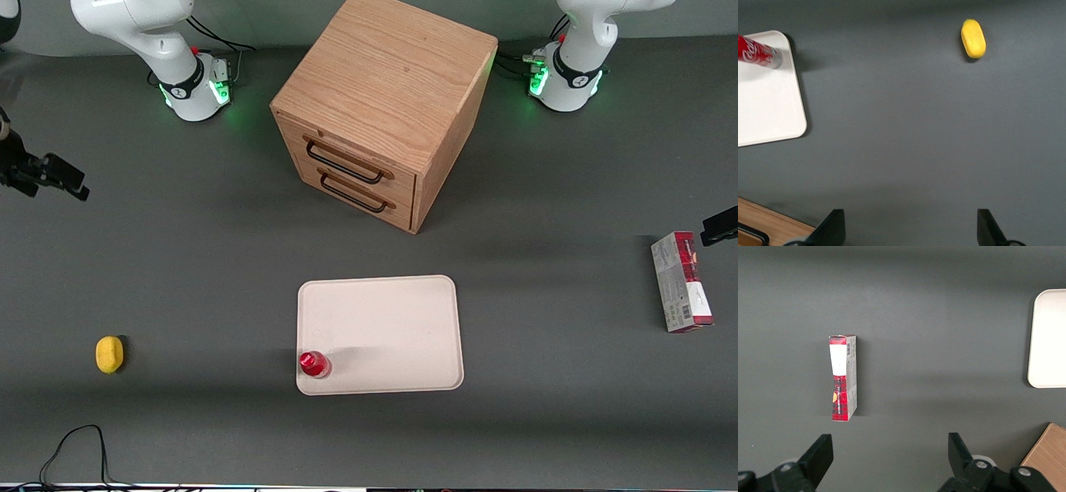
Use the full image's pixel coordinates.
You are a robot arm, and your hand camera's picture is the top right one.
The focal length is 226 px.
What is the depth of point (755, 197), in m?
0.61
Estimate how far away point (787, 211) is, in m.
0.61
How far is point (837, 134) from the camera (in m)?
0.58
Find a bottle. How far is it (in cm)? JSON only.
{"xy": [755, 49], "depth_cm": 47.8}
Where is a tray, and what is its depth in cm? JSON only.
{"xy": [768, 107], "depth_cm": 57.7}
